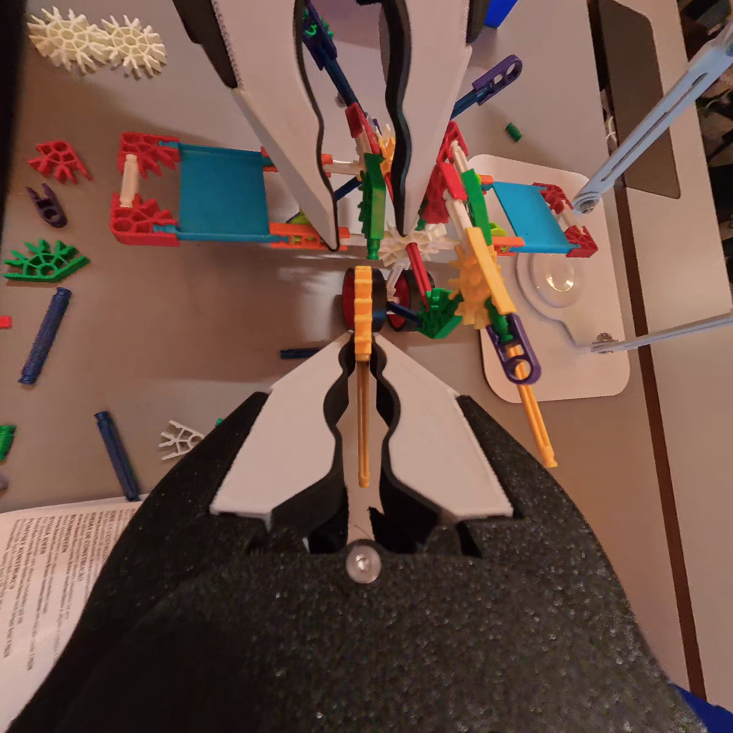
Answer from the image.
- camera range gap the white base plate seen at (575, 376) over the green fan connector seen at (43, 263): 108 millimeters.
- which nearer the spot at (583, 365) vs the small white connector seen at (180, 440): The small white connector seen at (180, 440).
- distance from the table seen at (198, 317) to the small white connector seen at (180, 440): 76 millimeters.
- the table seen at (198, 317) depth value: 196 millimeters.
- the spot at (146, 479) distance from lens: 176 millimeters.
